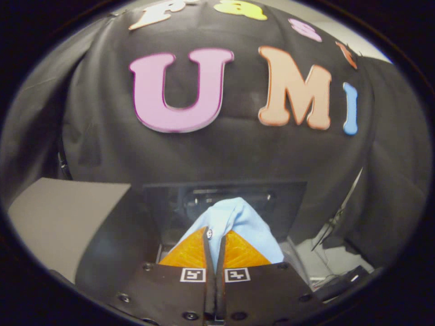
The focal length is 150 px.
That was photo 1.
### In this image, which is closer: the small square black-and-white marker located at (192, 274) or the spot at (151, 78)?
the small square black-and-white marker located at (192, 274)

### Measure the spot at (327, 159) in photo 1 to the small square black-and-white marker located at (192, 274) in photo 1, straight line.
roughly 69cm

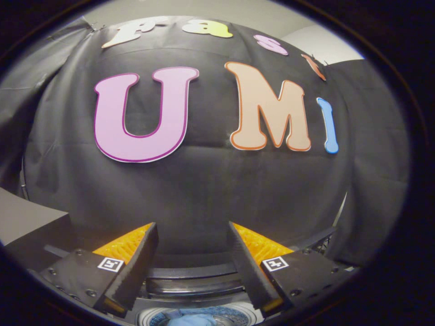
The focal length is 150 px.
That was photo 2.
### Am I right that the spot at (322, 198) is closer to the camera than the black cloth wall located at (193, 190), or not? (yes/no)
no

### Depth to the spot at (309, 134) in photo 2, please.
roughly 38cm

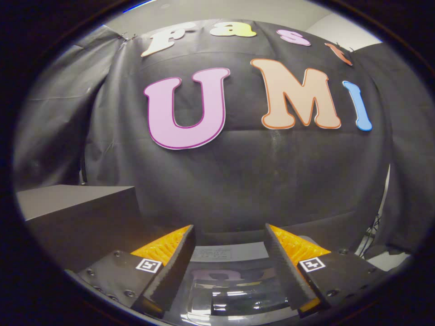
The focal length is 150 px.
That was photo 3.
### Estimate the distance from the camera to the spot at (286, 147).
roughly 39cm

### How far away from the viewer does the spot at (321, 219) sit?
roughly 40cm

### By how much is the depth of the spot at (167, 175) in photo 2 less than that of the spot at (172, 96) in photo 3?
12cm

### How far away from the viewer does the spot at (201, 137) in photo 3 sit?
roughly 40cm

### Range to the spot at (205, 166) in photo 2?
roughly 30cm

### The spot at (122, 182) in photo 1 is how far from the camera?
roughly 47cm

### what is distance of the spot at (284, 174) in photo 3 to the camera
roughly 40cm

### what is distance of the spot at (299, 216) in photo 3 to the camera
roughly 40cm

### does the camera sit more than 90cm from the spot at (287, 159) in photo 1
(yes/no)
no

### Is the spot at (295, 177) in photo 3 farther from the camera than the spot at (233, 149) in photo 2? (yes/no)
yes

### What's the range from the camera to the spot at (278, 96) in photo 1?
roughly 40cm

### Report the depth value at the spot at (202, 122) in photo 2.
roughly 29cm

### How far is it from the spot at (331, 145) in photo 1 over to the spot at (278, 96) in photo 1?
roughly 35cm

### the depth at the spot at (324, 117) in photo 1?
roughly 44cm

